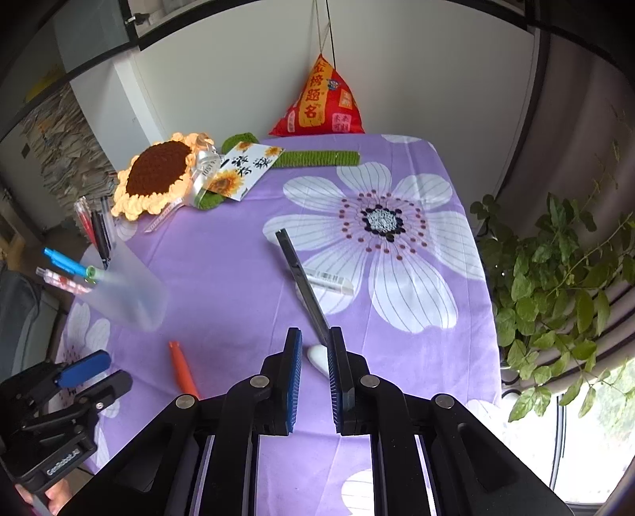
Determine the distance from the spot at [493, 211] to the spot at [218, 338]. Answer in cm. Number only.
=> 59.1
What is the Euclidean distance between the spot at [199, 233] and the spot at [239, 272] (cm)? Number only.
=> 9.4
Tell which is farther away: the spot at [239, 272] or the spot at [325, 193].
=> spot at [325, 193]
